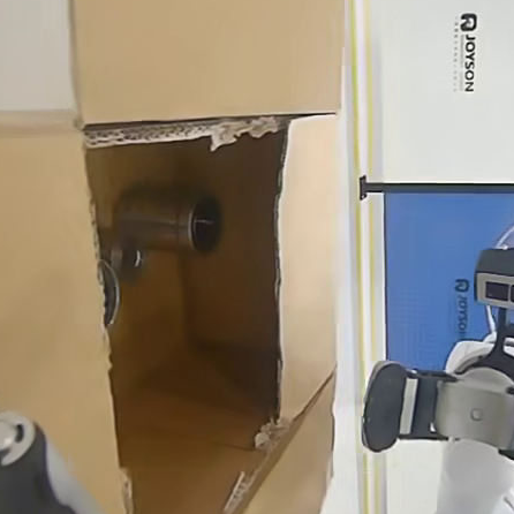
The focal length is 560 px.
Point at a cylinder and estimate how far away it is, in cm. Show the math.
Position in the image: (156, 216)
Endpoints: (115, 215), (220, 221)
Size in pixels = sqrt((220 - 115)**2 + (221 - 215)**2) = 105 px
Real size ~ 7.9 cm
Depth = focal length * real size / size in pixels = 560 * 7.9 / 105 = 42.1 cm
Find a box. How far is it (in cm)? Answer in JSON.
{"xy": [191, 418], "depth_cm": 42.1}
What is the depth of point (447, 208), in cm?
318.3
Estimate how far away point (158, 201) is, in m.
0.42
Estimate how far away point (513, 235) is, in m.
3.10
